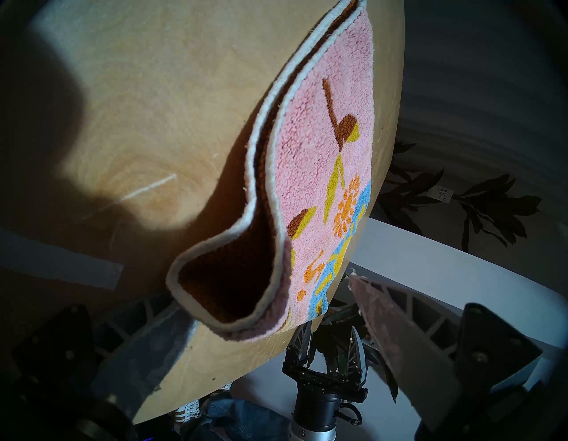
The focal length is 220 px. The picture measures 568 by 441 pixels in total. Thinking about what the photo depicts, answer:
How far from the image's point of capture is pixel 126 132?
6.0 centimetres

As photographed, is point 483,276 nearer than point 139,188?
No

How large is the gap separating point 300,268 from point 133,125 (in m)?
0.190

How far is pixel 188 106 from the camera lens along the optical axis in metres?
0.074

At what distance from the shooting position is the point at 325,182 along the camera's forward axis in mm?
191

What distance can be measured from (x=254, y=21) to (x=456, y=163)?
1.495m

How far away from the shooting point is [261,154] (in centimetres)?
10.8

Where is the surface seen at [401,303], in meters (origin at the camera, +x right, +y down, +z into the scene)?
(0.045, 0.031, 0.075)

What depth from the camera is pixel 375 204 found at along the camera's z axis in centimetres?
126.6

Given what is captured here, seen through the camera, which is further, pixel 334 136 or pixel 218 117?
pixel 334 136

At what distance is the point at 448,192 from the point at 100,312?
4.552 ft

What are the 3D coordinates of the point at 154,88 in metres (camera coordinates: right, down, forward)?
(-0.040, -0.042, 0.062)

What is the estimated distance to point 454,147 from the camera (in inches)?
40.91

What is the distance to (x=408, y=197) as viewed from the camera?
1171 millimetres

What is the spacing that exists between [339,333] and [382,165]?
75.3cm

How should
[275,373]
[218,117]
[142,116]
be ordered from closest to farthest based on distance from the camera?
[142,116] → [218,117] → [275,373]

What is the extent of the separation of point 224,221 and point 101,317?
6.8cm

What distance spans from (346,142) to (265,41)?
0.435 ft

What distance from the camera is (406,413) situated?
886 mm

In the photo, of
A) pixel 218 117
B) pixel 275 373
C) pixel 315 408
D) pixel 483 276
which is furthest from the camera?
pixel 275 373

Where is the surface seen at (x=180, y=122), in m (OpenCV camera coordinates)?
(-0.036, -0.035, 0.074)

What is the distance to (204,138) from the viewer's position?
3.37 inches

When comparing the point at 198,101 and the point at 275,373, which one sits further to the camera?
the point at 275,373
